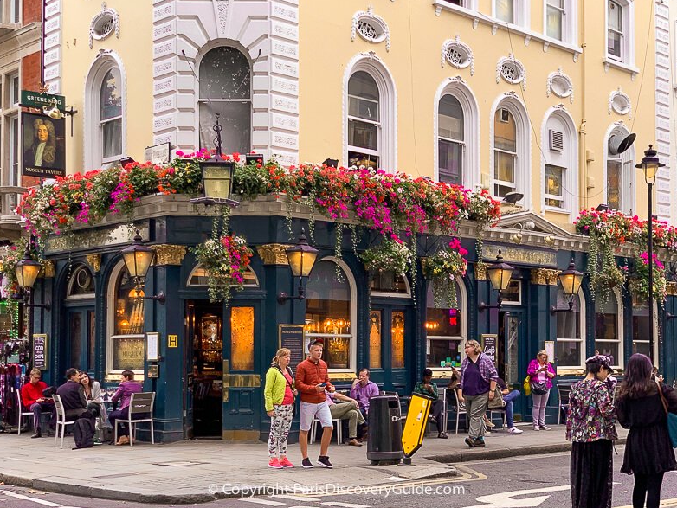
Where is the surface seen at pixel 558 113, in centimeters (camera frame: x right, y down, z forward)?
(503, -320, 2537)

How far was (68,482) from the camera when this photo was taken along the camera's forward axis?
13707 mm

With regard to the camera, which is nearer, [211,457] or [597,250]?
[211,457]

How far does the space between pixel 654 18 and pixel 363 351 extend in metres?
13.3

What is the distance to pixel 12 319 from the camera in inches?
951

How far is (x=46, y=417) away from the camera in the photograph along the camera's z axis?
822 inches

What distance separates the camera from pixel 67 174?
2179 centimetres

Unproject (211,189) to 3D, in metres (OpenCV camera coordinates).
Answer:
(-2.04, -1.05, 17.89)

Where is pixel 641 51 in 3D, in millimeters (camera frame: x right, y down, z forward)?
(7646, -5105, 27979)

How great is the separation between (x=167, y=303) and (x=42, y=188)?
3.65m

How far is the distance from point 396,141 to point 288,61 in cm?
294

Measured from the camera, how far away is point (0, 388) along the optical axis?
22.1 metres

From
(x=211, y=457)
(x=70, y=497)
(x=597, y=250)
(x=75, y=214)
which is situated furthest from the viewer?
(x=597, y=250)

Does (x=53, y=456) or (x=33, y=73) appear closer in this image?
(x=53, y=456)

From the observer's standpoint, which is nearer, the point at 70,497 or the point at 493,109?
the point at 70,497

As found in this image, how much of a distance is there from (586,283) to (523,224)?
303 cm

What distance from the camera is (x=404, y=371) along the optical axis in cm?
2178

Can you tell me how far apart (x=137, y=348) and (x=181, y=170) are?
3.72m

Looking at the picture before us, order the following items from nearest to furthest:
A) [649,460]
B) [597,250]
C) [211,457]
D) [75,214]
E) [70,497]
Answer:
[649,460]
[70,497]
[211,457]
[75,214]
[597,250]

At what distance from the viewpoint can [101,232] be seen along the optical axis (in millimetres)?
20352

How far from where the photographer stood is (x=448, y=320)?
22.8m

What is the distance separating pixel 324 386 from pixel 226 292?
376 cm

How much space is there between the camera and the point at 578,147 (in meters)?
25.8
